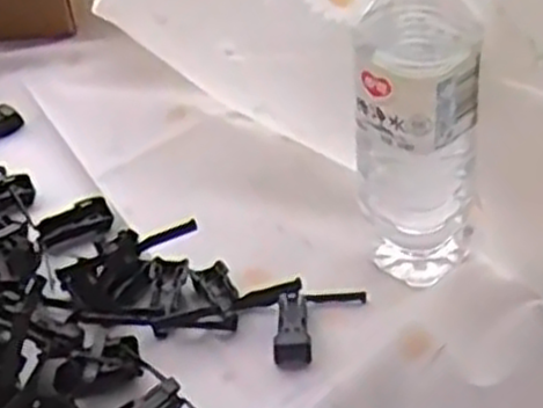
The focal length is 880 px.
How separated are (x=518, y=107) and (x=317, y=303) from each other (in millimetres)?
164

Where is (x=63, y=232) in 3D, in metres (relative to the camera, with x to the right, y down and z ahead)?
(-0.131, 0.018, 0.573)

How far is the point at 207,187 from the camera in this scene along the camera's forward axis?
1.946ft

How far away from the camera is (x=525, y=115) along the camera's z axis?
0.432 m

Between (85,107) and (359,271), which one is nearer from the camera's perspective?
(359,271)

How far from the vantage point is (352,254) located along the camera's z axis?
544 mm

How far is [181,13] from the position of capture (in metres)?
0.573

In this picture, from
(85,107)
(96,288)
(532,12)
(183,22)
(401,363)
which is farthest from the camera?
(85,107)

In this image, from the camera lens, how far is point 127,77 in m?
0.700

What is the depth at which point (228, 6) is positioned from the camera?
0.535m

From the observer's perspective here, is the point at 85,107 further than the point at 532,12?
Yes

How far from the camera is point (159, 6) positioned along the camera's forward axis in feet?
1.938

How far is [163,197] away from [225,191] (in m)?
0.040

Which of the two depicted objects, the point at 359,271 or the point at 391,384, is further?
the point at 359,271

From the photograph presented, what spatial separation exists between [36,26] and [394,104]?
1.451 feet

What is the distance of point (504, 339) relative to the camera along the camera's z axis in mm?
436

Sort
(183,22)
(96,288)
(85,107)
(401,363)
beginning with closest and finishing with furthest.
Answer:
(401,363) → (96,288) → (183,22) → (85,107)

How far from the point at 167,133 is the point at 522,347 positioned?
311 millimetres

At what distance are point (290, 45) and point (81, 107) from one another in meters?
0.210

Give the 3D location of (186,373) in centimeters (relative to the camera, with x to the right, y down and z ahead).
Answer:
(-4.5, 9.1, 48.1)

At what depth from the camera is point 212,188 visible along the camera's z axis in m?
0.593

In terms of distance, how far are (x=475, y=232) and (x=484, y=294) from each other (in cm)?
5.3

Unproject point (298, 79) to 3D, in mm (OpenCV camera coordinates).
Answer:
(17, -79, 557)
